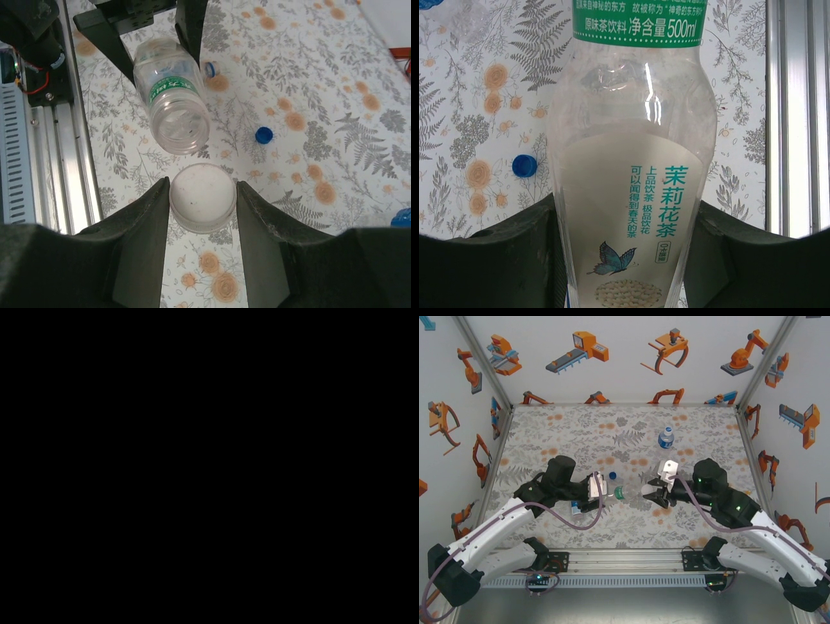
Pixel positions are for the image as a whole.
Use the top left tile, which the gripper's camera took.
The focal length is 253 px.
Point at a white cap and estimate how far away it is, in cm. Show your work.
Pixel: (202, 194)
Edges: (203, 163), (203, 233)
Span in pixels = 233 − 163 = 70 px
Actual span ≈ 4.2 cm
Distance from the camera = focal length × actual span / span in pixels = 253 × 4.2 / 70 = 15.2 cm
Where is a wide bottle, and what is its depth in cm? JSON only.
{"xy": [172, 103], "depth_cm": 17.0}
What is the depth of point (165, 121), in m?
0.176
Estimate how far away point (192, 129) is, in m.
0.185
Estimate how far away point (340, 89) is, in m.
0.547
